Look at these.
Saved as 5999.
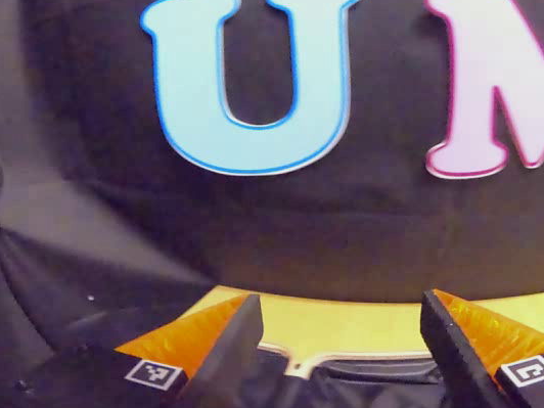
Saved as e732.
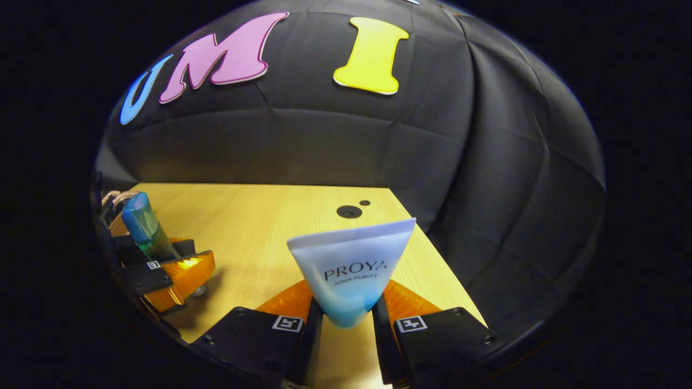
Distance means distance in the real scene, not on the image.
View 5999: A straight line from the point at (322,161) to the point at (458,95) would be twenty-one centimetres long.
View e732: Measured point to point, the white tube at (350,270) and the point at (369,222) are twenty-eight centimetres apart.
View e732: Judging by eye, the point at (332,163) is forty-five centimetres from the camera.
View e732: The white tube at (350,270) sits eight centimetres from the camera.
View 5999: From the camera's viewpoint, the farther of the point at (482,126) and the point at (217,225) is the point at (217,225).
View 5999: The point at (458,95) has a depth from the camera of thirty-four centimetres.
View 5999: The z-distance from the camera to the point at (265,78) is forty-one centimetres.
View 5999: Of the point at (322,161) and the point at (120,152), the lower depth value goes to the point at (322,161).
